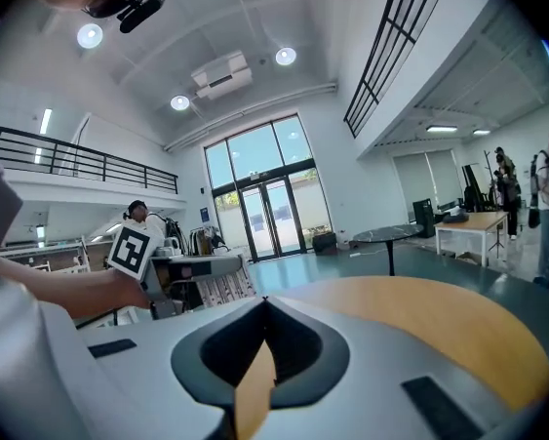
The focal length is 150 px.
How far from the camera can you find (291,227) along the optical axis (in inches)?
164.40

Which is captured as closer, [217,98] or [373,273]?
[373,273]

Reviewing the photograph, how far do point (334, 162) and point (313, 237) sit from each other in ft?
6.84

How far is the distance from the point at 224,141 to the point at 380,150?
15.534ft

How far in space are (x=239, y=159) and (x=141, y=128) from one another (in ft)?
10.57

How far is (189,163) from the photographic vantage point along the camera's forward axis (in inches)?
172.45

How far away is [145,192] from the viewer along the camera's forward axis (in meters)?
2.92

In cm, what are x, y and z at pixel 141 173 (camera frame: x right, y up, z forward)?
(-364.6, 135.3, 312.0)

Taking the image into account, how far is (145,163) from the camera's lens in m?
3.26

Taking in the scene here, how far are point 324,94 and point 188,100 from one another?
3.83m

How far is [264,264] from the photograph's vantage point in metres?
3.86

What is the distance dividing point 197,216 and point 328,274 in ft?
13.32

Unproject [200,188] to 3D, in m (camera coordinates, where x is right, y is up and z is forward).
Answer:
(-2.351, 1.017, 4.338)

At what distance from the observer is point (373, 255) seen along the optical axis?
2606mm

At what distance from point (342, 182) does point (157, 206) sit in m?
4.98

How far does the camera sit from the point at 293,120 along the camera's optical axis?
4070 mm

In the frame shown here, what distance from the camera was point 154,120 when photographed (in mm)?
3345

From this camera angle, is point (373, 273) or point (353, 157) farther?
point (353, 157)

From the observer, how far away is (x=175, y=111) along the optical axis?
353.7 cm

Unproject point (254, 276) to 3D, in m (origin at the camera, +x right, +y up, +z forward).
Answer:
(-0.430, -1.268, 3.138)

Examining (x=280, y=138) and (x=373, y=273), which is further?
(x=280, y=138)
